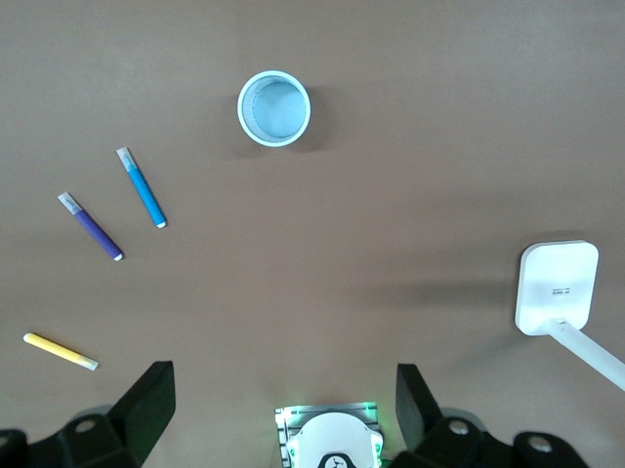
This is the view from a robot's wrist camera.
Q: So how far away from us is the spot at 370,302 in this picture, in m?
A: about 0.654 meters
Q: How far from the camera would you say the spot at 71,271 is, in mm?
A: about 638 millimeters
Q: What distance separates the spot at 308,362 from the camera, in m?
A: about 0.691 meters
